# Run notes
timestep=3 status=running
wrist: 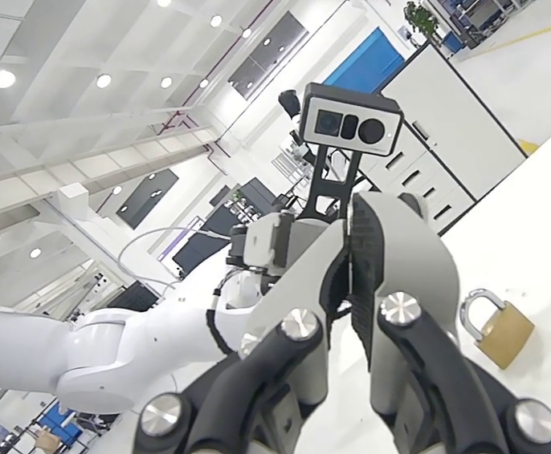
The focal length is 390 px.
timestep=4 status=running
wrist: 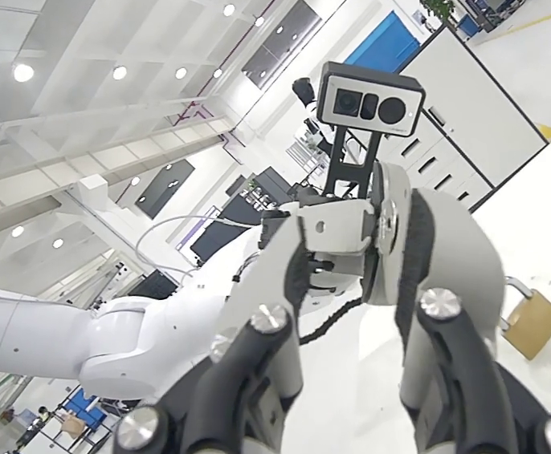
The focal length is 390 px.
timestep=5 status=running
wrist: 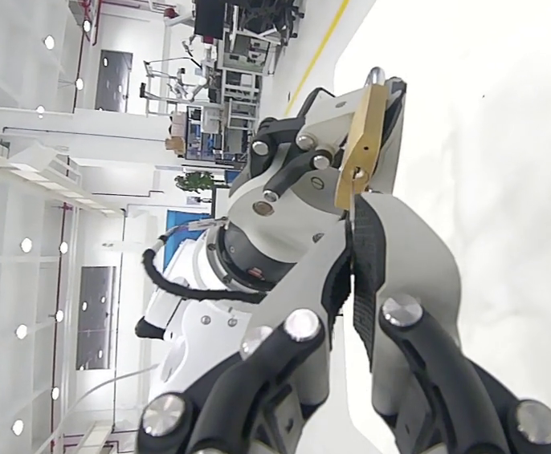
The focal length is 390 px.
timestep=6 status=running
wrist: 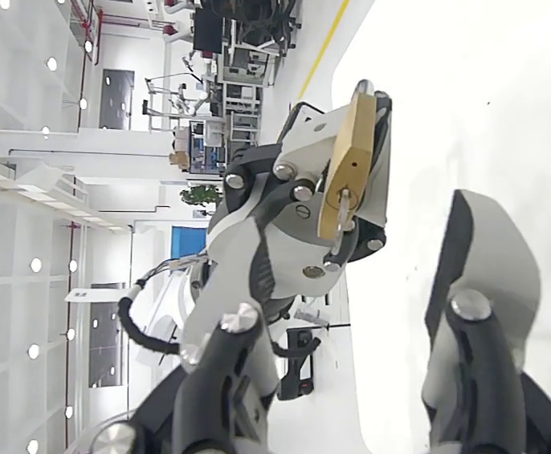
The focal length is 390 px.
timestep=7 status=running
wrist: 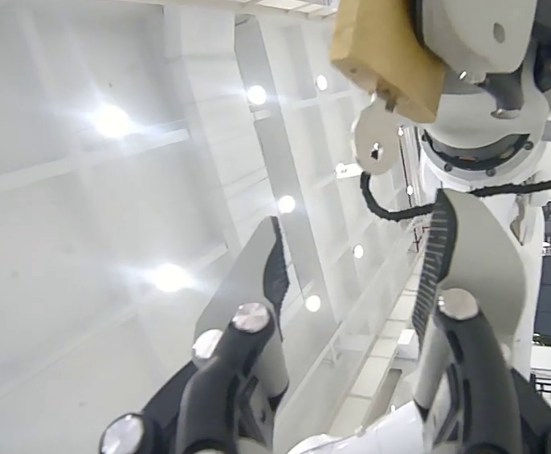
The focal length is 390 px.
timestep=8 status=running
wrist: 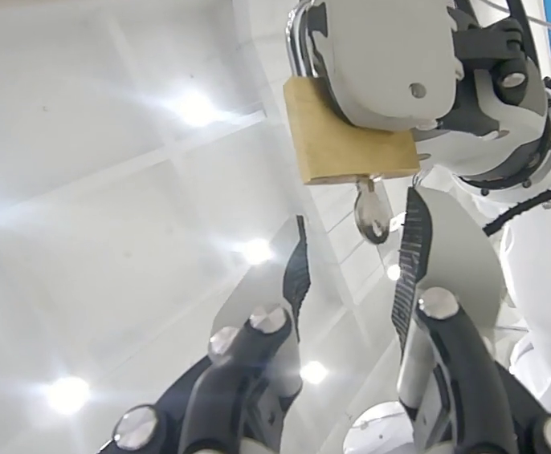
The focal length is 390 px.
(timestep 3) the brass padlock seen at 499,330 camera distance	0.9 ft
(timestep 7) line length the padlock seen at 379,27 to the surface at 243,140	12.8 ft
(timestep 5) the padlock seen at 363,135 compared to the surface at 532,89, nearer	the padlock seen at 363,135
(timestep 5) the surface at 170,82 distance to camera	19.3 ft
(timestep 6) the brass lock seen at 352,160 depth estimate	0.4 ft
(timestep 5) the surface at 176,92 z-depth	19.2 ft
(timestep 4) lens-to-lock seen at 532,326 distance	0.9 ft
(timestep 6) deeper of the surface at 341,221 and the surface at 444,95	the surface at 444,95
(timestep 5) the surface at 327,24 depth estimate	10.0 ft
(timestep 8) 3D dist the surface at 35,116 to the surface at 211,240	4.9 ft
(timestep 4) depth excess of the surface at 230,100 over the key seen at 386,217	18.7 ft
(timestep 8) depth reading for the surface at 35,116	8.7 ft
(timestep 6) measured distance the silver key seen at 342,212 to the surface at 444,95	0.8 ft
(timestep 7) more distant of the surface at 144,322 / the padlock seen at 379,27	the surface at 144,322
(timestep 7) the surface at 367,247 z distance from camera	18.6 ft
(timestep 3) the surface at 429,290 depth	0.3 ft
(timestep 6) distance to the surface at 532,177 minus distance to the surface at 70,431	-17.1 ft
